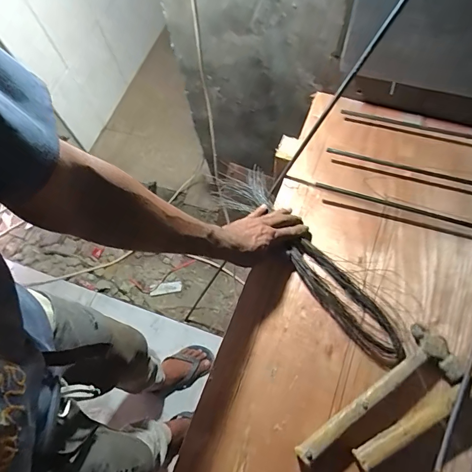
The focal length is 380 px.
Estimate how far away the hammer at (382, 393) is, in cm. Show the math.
Opposite edges: (441, 335), (310, 471)
True size across the line of sight ≈ 28.4 cm
Size in the image = √((441 − 310)² + (471 − 335)²) = 189 px
Depth = focal length × true size / size in the image = 380 × 28.4 / 189 = 57.1 cm
